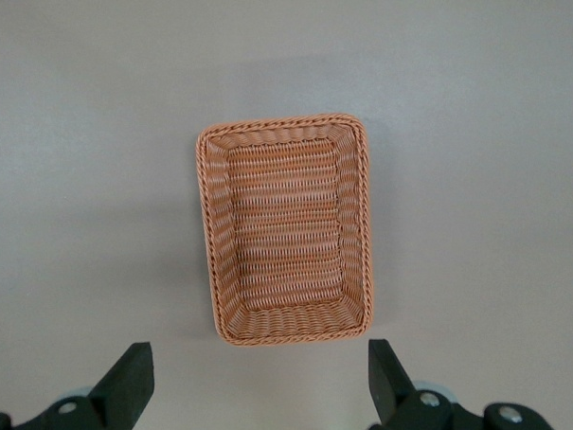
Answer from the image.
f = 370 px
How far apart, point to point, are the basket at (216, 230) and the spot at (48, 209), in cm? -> 29.5 centimeters
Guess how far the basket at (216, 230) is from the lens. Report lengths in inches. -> 21.9 inches
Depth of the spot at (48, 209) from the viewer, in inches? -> 23.7 inches
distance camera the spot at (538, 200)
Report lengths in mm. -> 587 millimeters
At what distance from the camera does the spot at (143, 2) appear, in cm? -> 54.6 centimeters
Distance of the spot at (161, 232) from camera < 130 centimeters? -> yes
